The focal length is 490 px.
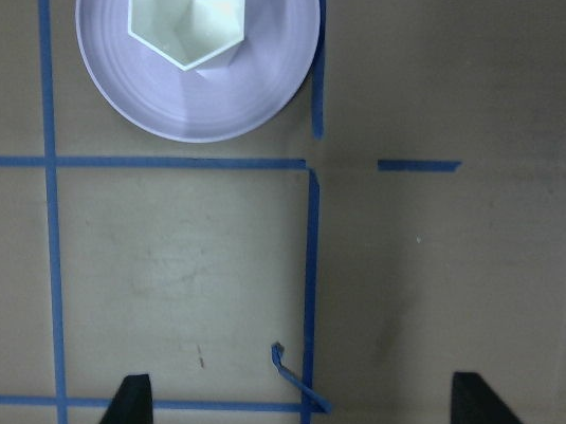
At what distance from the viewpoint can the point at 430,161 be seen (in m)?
0.428

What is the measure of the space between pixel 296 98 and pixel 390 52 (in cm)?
8.7

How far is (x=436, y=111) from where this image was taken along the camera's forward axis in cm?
42.2

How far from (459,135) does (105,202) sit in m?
0.315

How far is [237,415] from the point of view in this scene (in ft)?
1.515

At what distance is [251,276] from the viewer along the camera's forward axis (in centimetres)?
44.3

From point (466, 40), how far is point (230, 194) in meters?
0.238

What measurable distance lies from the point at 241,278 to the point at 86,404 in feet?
0.633

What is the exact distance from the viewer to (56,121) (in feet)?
1.388

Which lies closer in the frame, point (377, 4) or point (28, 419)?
point (377, 4)

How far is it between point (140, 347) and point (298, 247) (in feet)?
0.571

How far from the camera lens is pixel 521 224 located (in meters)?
0.437

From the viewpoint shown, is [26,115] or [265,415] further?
[265,415]

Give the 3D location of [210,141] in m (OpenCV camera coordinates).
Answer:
(-0.060, -0.058, 0.399)

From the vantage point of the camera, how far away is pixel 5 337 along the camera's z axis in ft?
1.479

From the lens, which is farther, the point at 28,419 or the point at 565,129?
the point at 28,419

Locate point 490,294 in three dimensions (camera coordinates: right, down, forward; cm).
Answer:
(18.5, 7.4, 44.6)

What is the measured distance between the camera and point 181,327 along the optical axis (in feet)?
1.477

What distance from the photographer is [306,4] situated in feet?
1.294

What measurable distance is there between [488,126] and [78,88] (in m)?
0.354

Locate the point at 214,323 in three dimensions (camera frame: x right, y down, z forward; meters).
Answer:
(-0.063, 0.102, 0.450)
